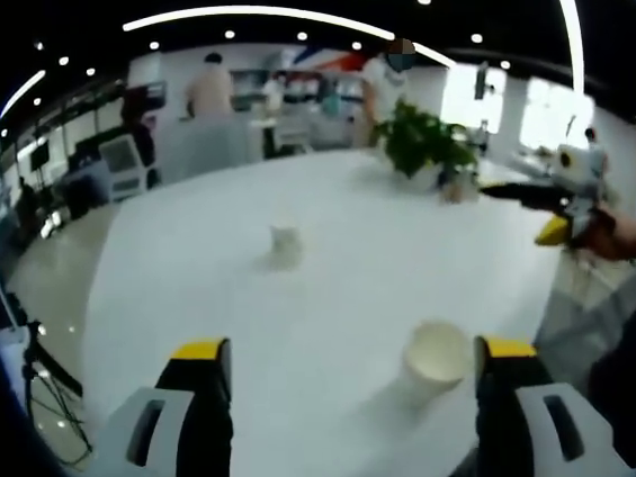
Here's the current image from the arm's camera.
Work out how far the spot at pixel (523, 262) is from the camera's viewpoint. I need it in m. 0.439 meters.
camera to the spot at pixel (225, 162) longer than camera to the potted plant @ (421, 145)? Yes.
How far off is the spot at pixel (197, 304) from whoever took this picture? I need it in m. 0.367 meters.
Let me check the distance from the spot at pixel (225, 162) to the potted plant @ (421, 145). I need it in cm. 85.6 centimeters.
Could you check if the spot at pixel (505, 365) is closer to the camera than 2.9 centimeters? No.
